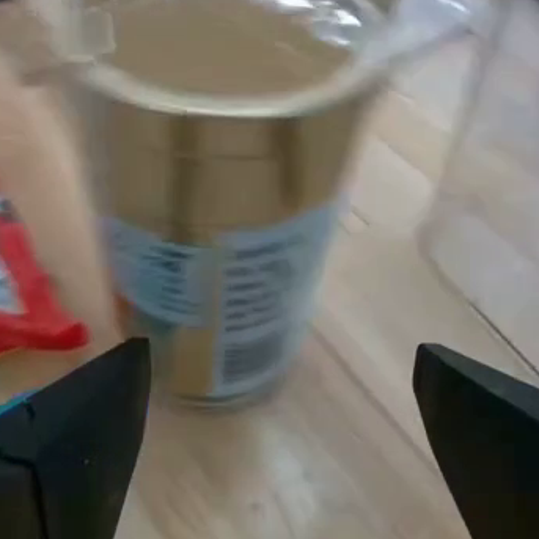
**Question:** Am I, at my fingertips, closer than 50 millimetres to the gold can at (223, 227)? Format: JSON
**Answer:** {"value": true}

